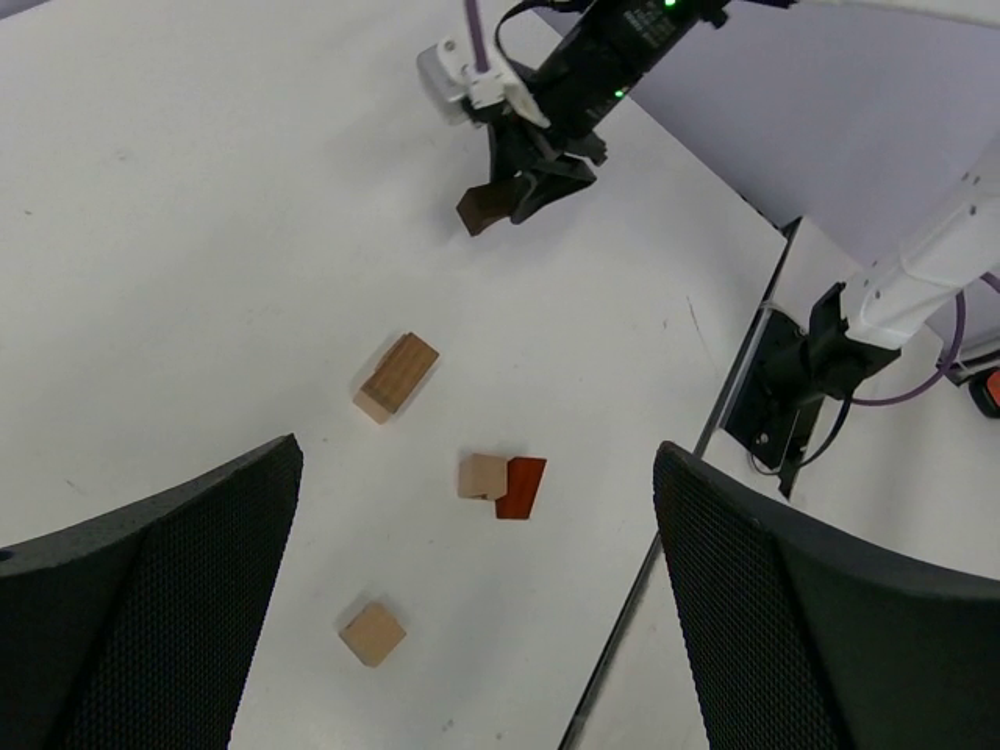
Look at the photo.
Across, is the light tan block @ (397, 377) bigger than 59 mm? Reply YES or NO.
NO

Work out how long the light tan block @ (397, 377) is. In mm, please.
72 mm

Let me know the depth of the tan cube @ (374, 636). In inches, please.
16.0 in

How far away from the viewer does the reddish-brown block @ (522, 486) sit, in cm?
49.4 cm

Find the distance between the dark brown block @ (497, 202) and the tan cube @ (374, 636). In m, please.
0.341 m

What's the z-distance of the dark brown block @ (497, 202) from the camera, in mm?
502 mm

